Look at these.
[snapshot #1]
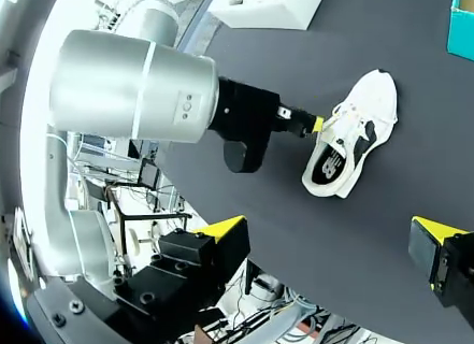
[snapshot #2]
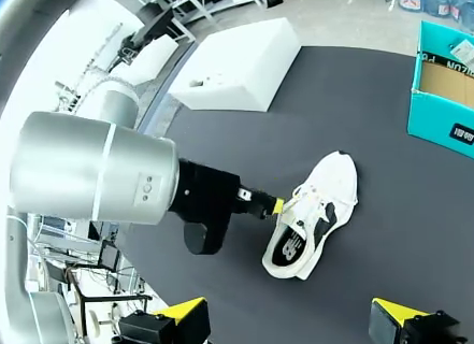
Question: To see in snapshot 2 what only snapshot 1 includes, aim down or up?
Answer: Down

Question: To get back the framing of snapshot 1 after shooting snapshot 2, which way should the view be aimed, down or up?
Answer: Down

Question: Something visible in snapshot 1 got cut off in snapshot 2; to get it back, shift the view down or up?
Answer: Down

